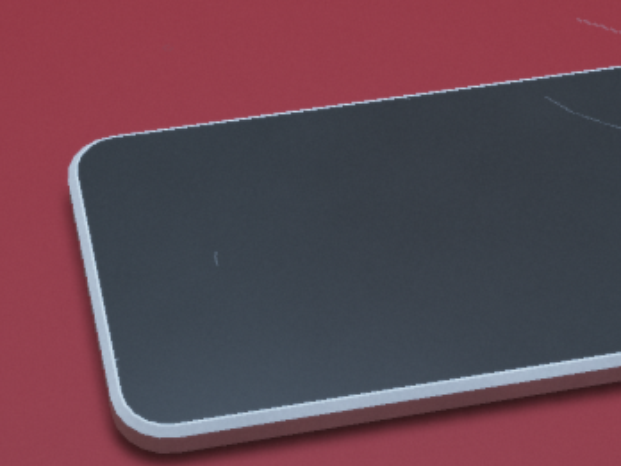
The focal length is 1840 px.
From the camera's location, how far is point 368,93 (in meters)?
0.40

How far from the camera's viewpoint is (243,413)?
332 mm

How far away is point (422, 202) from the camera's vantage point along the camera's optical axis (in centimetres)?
36.7

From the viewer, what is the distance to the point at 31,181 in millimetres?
377

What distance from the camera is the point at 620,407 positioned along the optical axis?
0.35 meters

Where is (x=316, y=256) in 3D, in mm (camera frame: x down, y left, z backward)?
(4, -1, -357)

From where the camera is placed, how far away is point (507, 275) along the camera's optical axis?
356 millimetres

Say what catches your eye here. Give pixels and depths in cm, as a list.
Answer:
- phone [470, 249]: 36.0 cm

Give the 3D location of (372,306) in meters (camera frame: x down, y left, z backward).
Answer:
(0.014, -0.012, -0.349)

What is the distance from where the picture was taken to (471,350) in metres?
0.34

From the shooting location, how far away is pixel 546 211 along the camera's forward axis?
36.7cm
